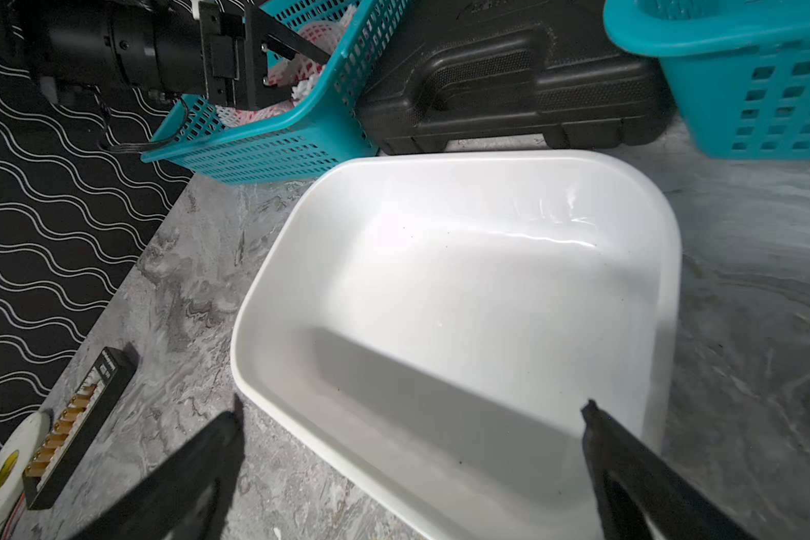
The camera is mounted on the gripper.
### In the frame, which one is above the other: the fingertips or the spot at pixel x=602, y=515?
the fingertips

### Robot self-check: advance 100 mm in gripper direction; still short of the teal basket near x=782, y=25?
nope

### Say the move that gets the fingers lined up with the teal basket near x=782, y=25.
right by 109 mm, up by 94 mm

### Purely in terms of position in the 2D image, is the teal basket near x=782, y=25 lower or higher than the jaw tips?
higher

